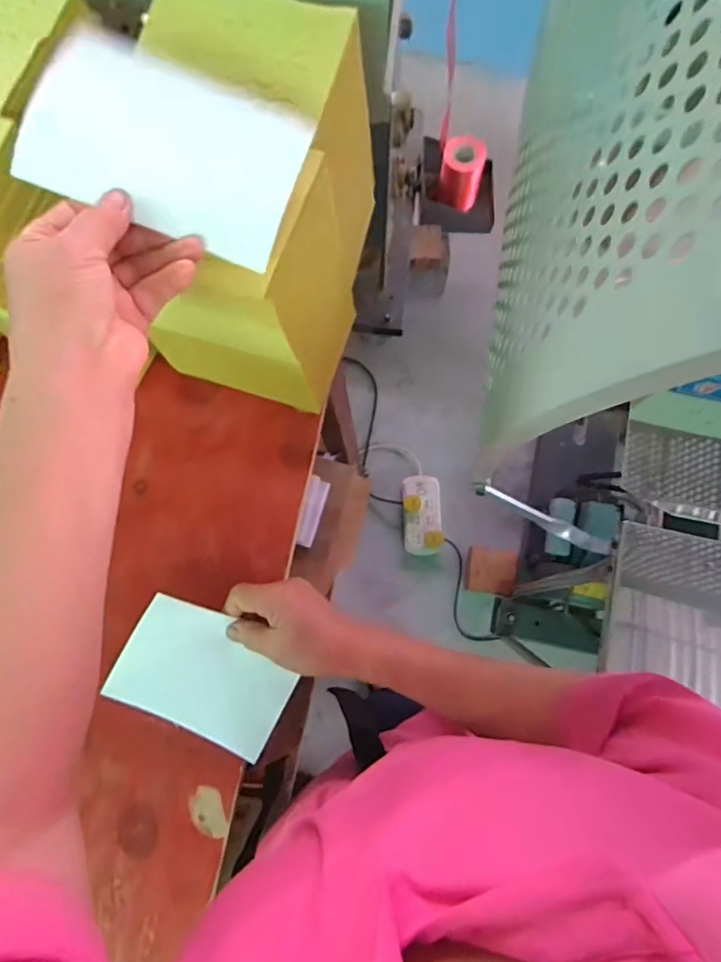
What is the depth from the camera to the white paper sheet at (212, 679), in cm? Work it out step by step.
Opposite edges: (129, 637), (284, 709)
Real span parallel to the image plane ≈ 15.1 cm
Apparent span = √((284 - 129)² + (709 - 637)²) = 171 px
Focal length ≈ 520 px
Distance from the camera = focal length · real span / apparent span = 520 · 15.1 / 171 = 45.9 cm
